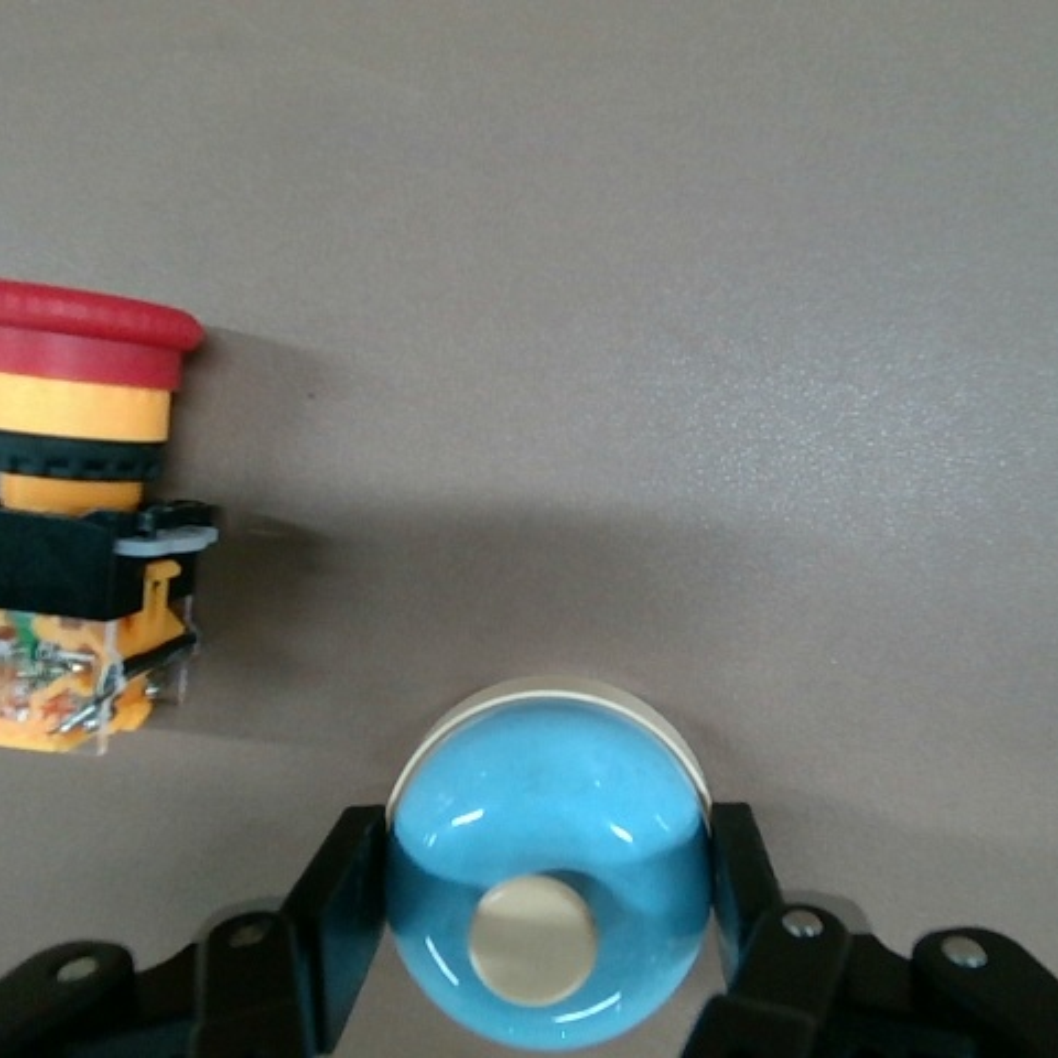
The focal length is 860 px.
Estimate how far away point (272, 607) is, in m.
0.167
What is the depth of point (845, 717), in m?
0.168
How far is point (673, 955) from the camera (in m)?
0.139
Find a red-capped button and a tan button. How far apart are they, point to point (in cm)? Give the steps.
Red-capped button: at (27, 329), depth ≈ 13.4 cm
Tan button: at (532, 926), depth ≈ 12.8 cm
Gap in the image plane ≈ 12.2 cm
Depth gap = 13.4 - 12.8 = 0.6 cm
Straight-line distance = √(gap in the image plane² + depth gap²) = √(12.2² + 0.6²) = 12.2 cm
